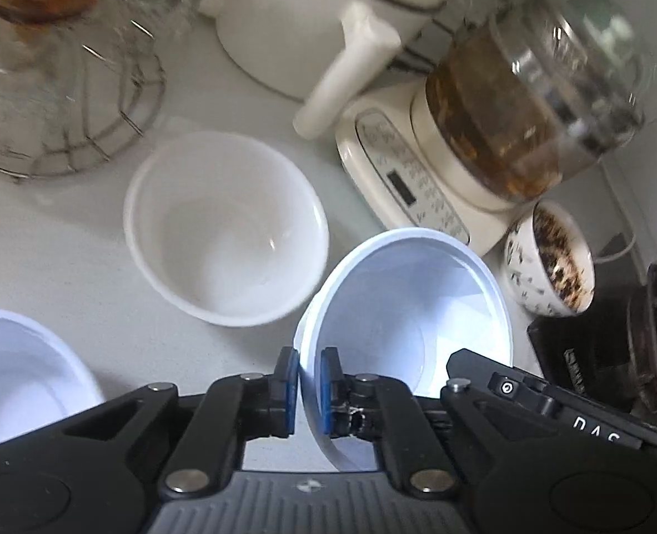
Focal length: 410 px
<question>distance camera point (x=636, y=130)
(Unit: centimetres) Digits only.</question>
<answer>26.2</answer>
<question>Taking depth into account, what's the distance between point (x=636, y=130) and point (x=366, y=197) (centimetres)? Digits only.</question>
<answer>24.2</answer>
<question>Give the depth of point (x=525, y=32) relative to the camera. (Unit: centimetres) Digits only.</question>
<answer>24.3</answer>
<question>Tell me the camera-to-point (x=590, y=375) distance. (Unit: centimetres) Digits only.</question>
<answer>43.0</answer>
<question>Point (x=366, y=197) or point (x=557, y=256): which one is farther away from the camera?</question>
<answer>point (x=557, y=256)</answer>
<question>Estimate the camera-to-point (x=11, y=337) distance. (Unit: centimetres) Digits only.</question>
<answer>17.0</answer>
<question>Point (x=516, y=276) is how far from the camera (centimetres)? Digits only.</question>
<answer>37.0</answer>
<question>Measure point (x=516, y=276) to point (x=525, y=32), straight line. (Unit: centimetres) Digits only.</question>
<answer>22.2</answer>
